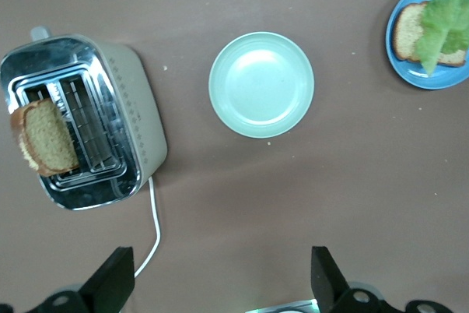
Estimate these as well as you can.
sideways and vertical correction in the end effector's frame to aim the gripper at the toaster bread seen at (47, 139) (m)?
Move the gripper 0.26 meters to the left and 0.04 meters up.
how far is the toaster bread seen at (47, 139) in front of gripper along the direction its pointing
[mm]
Still 253 millimeters.
